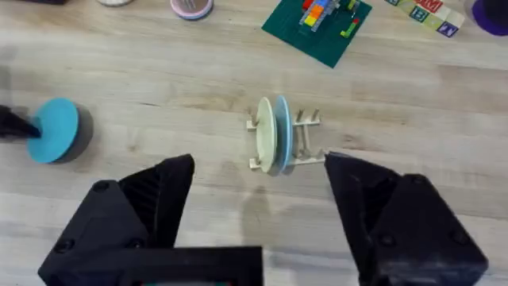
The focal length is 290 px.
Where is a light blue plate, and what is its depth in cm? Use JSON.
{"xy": [55, 119], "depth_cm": 50.8}
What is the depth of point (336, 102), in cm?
52.6
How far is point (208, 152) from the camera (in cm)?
50.2
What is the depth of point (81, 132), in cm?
51.4
